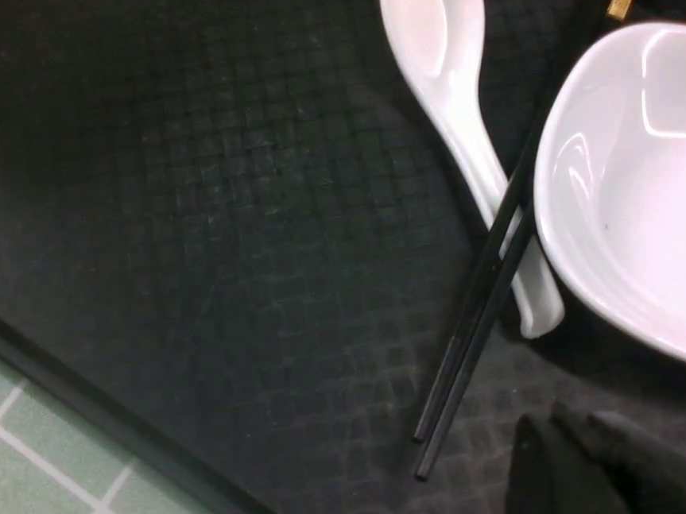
further back: pixel (609, 202) or pixel (533, 442): Pixel (609, 202).
3D distance between pixel (682, 98) and pixel (160, 476): 23 centimetres.
pixel (455, 394) camera range: 24 centimetres.
